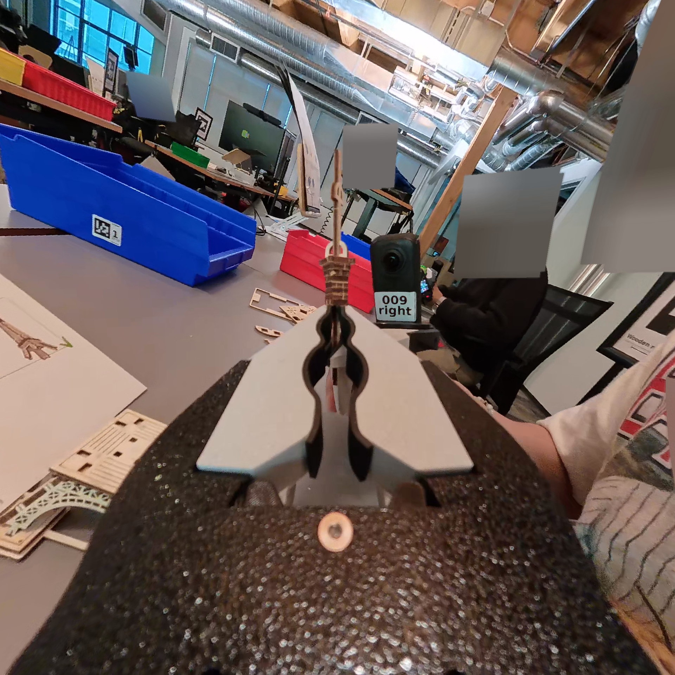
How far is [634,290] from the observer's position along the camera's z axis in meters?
2.657

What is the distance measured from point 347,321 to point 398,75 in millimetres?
5631

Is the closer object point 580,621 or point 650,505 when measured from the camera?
point 580,621

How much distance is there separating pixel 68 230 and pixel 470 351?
3.833 ft

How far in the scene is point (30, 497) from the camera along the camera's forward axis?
136mm

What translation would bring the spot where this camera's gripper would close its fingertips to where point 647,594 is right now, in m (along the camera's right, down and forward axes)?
(0.217, 0.195, 0.046)

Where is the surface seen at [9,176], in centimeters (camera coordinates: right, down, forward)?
(-43.7, -21.5, 37.8)

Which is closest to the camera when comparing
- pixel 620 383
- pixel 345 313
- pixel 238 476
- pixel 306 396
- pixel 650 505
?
pixel 238 476

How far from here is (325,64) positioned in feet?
14.790

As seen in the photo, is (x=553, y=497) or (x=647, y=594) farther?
(x=647, y=594)

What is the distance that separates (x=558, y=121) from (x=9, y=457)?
4.020 m

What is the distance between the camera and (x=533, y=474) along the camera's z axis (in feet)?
0.208

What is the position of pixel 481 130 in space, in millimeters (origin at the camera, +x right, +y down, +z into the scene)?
(1655, -2384, 3263)

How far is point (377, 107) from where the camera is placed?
4985 mm

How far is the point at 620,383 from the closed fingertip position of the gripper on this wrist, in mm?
366

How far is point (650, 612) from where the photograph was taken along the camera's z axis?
0.194 metres

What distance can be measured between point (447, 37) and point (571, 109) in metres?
1.318

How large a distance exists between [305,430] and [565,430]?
418mm

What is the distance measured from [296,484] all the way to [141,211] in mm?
400

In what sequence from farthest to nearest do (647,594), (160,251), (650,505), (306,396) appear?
(160,251) → (650,505) → (647,594) → (306,396)

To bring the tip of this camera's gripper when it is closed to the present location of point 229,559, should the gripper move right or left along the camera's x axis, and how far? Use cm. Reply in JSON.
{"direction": "left", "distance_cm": 1.8}

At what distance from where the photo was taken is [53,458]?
16.2cm

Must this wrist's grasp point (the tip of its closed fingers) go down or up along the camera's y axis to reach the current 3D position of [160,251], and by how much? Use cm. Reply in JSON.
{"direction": "up", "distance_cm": 11.0}

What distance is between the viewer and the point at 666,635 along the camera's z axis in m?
0.184

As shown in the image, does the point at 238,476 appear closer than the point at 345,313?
Yes

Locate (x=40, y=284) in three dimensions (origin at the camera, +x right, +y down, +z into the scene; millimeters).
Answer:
(-305, -54, 291)

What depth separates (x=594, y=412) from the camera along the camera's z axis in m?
0.328
